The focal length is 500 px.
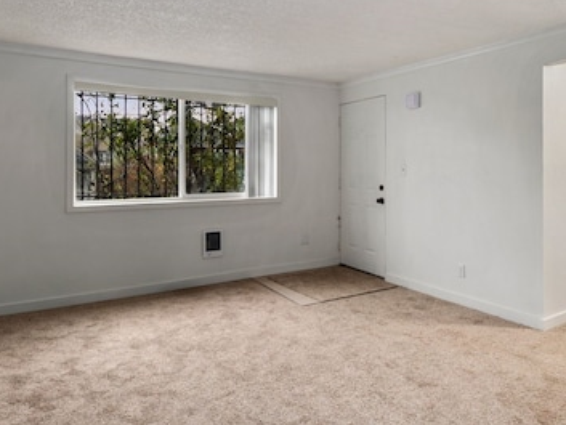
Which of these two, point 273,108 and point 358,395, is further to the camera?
point 273,108

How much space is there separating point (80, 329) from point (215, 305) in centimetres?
108

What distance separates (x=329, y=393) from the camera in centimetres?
280

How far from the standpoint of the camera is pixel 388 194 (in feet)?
17.1

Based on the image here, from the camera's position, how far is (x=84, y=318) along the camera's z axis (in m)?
4.35

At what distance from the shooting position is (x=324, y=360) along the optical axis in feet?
10.7

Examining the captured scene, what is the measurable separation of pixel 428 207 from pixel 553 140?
1347 mm

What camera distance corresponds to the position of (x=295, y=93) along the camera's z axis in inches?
224

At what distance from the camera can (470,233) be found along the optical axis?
424cm

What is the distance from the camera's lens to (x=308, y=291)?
16.3ft

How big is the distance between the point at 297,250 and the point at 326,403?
3.24 meters

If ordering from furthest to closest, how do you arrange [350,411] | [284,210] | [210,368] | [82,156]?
[284,210] > [82,156] > [210,368] > [350,411]

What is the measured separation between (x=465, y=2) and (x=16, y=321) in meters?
4.14

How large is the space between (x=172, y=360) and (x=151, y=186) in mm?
2241

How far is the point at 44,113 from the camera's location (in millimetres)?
4533

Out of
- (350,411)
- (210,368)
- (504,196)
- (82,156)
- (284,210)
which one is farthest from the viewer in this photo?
(284,210)

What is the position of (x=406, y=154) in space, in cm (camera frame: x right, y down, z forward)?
(126, -59, 491)

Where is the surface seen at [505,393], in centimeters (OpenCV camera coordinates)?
(124, 100, 269)

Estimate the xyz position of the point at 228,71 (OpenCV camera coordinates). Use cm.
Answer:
(-55, -149, 523)

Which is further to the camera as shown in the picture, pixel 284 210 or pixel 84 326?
pixel 284 210

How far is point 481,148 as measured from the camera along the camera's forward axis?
4076 millimetres

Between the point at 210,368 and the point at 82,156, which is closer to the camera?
the point at 210,368

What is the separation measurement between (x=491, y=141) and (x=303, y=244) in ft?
8.62
